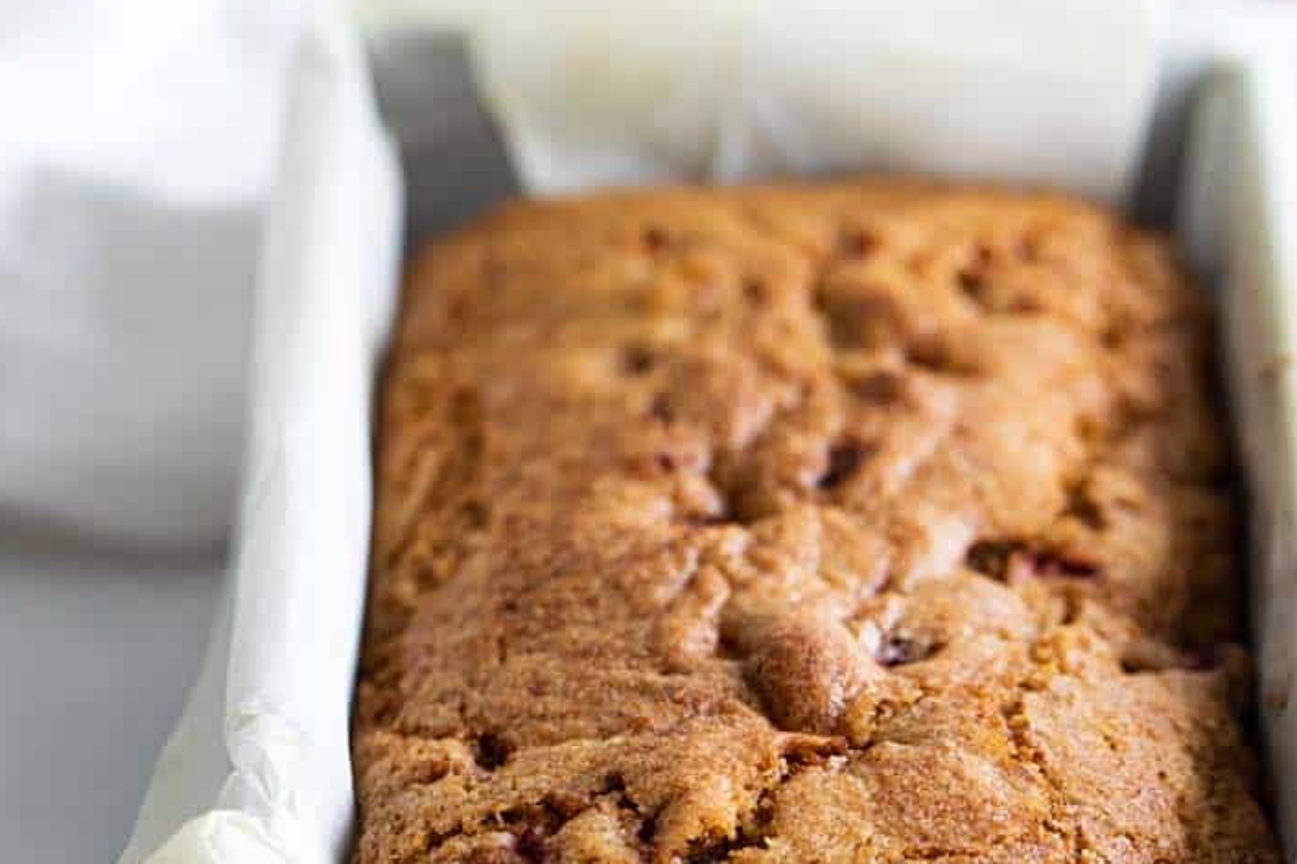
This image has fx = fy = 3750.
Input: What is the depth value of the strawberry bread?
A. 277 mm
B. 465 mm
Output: B
